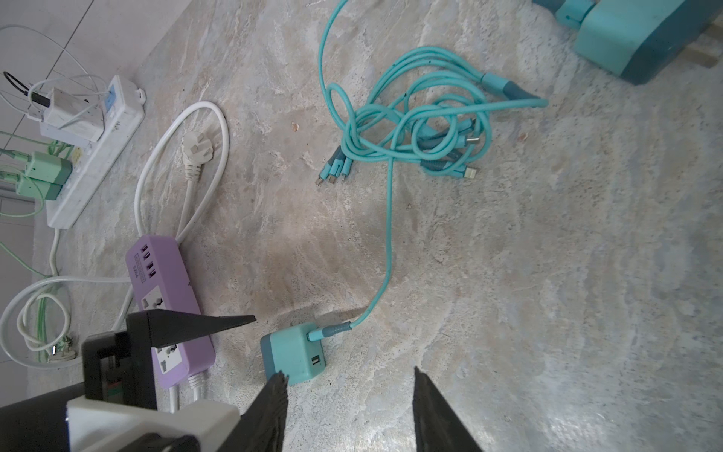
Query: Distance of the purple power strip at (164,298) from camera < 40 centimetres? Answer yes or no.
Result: Yes
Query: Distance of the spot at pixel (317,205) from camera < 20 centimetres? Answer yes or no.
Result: No
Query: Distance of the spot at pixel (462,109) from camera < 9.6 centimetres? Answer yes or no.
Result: No
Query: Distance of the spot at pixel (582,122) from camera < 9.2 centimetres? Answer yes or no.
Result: No
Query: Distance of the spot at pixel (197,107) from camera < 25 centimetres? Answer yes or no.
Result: No
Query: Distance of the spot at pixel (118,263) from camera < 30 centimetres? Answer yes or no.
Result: No
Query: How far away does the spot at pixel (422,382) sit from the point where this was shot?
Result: 8.5 centimetres
